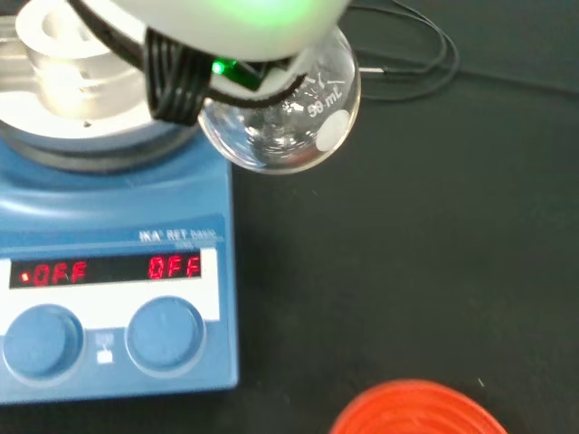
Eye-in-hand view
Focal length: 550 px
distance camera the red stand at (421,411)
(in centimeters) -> 27.7 centimeters
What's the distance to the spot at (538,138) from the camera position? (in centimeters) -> 46.7 centimeters
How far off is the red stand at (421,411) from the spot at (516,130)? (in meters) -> 0.288 meters
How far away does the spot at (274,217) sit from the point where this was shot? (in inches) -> 15.5 inches
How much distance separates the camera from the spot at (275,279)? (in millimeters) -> 361 millimeters
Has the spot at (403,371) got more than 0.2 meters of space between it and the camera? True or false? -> true
